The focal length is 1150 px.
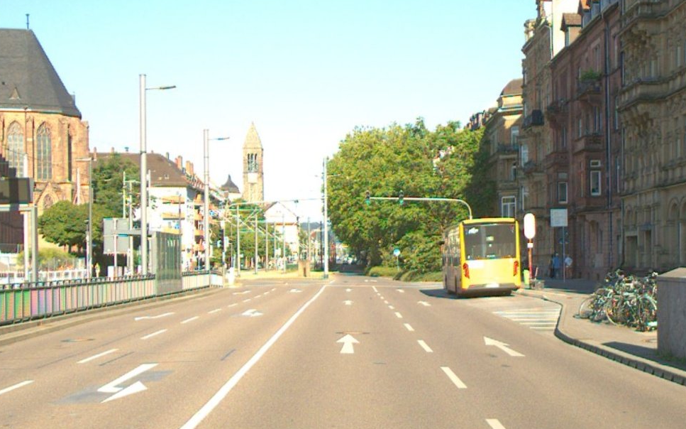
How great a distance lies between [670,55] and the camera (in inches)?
2247

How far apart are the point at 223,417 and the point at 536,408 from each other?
11.5 feet

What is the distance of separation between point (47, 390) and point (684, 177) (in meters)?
43.9

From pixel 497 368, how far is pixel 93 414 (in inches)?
286

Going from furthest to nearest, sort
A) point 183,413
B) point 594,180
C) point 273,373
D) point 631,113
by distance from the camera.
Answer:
point 594,180
point 631,113
point 273,373
point 183,413

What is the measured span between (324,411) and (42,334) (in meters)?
17.5

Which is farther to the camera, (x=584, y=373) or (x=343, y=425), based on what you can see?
(x=584, y=373)

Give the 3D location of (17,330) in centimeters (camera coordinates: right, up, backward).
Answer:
(-782, -267, -2777)

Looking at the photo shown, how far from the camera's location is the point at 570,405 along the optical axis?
13029mm

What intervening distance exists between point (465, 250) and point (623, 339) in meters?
26.8

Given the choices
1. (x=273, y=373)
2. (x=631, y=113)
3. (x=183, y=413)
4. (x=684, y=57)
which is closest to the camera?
(x=183, y=413)

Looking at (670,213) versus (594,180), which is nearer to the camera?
(670,213)

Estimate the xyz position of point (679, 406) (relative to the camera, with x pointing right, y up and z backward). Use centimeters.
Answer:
(382, -207, -1280)

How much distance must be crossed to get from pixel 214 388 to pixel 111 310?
82.4 ft

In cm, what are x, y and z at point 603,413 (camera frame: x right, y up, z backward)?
(282, -204, -1223)

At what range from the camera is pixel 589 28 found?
72.9m

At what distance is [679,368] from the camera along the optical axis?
16.3m

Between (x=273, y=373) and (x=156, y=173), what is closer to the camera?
(x=273, y=373)

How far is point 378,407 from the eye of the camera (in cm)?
1259

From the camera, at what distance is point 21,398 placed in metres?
14.3

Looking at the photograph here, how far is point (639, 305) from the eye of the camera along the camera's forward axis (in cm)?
2547

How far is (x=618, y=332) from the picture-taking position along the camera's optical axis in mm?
24253

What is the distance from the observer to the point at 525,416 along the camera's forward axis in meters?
12.0
